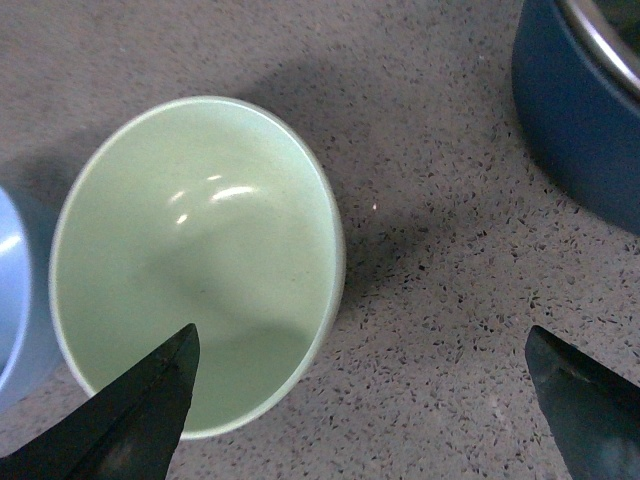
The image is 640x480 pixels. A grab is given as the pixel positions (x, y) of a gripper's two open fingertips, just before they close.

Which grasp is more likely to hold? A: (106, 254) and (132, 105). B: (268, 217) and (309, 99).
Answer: B

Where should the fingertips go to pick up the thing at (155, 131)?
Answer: [[209, 255], [219, 91]]

